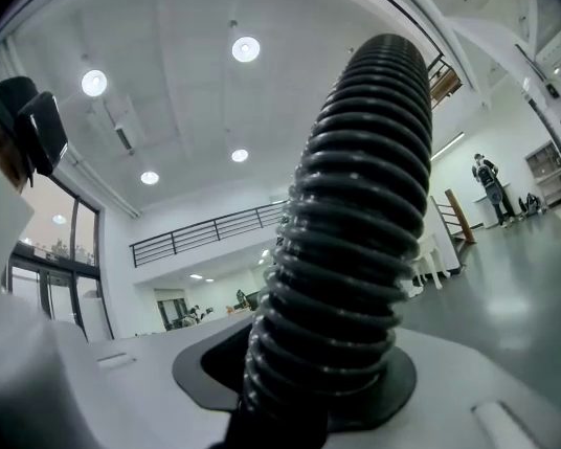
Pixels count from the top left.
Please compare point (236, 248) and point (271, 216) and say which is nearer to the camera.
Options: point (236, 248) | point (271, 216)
point (236, 248)
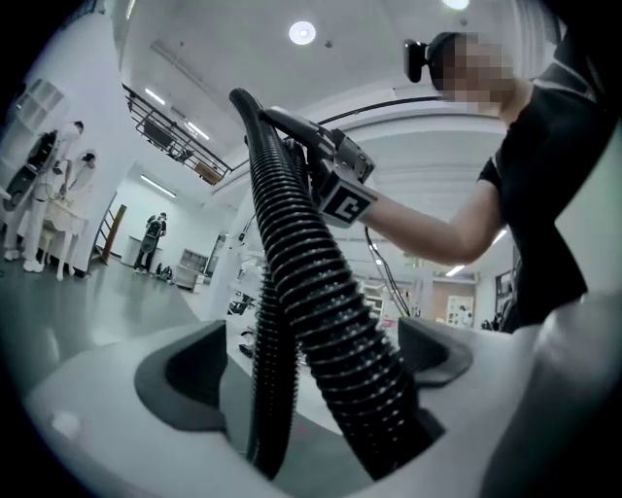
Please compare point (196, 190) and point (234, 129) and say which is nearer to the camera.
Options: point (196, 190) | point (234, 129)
point (196, 190)
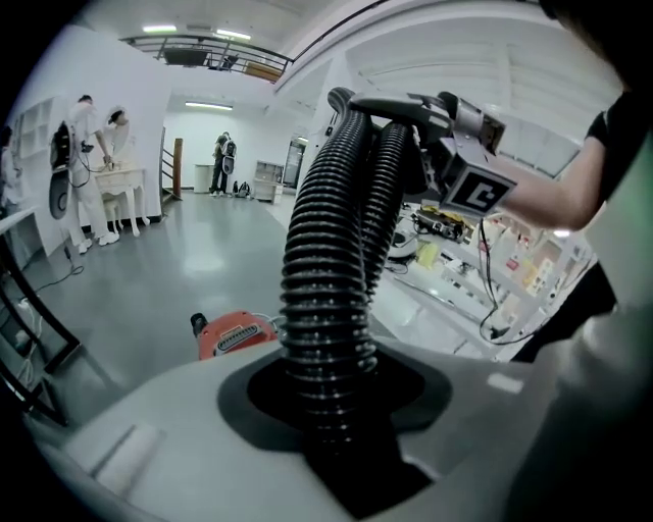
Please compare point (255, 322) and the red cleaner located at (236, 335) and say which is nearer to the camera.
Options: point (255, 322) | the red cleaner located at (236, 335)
the red cleaner located at (236, 335)
